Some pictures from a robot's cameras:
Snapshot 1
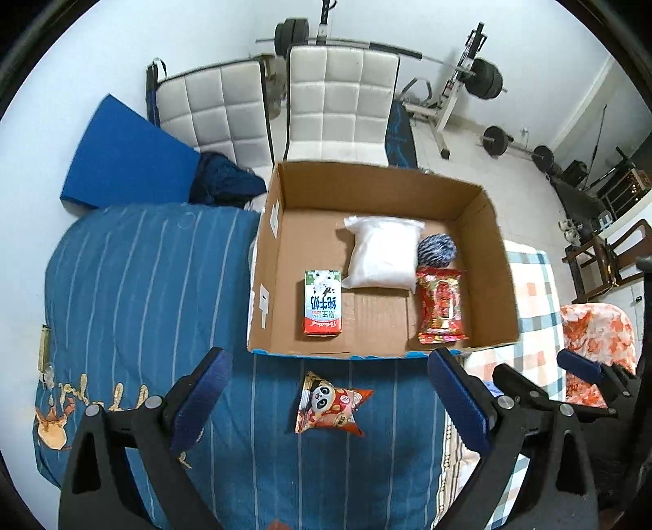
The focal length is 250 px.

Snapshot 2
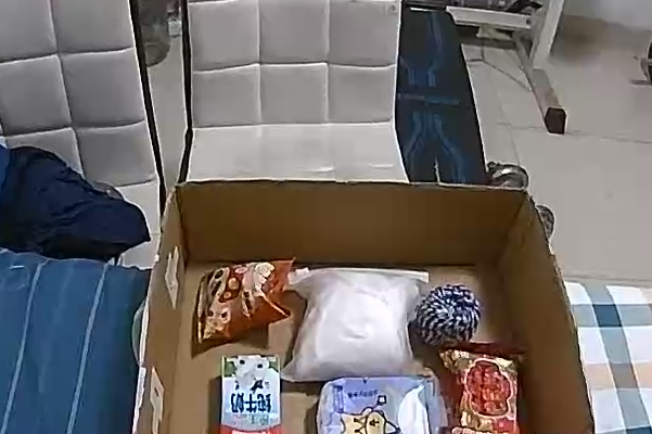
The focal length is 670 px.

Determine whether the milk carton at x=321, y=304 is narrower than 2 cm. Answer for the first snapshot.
no
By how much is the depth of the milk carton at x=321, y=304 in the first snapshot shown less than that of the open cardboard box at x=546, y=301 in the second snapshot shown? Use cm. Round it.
21 cm
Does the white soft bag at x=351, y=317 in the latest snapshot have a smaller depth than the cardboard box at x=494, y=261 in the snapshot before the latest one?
no
